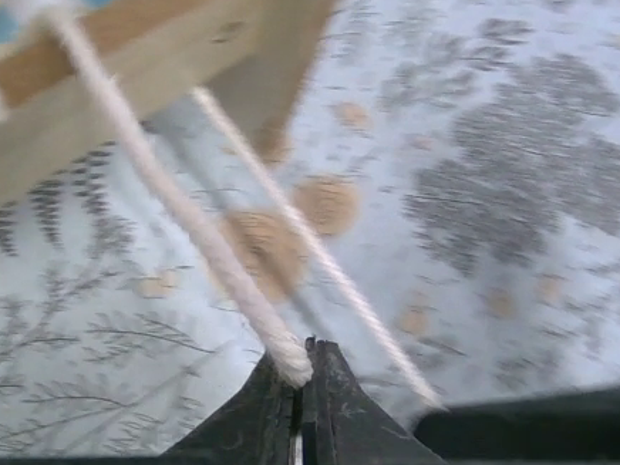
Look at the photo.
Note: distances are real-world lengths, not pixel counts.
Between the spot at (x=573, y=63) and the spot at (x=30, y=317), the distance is 12.1 inches.
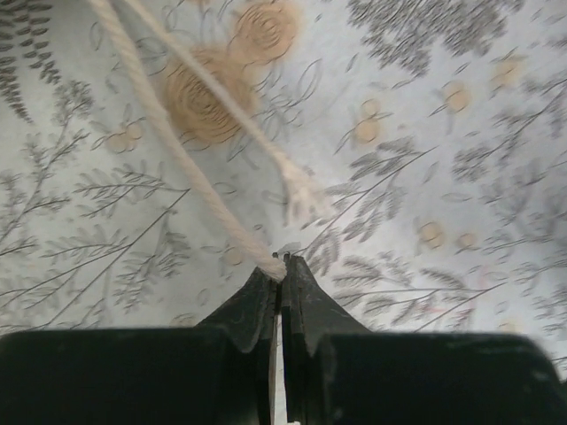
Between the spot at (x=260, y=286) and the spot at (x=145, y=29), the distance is 5.5 inches.
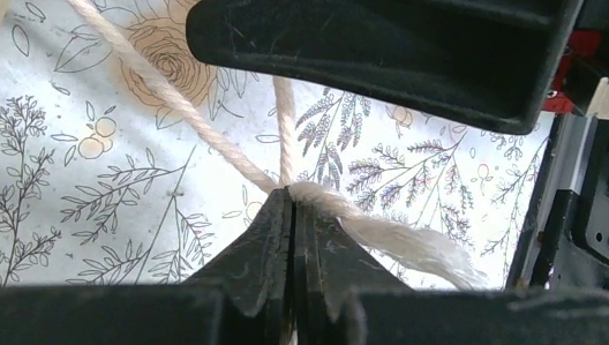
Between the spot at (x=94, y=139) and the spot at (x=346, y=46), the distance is 5.3 inches.
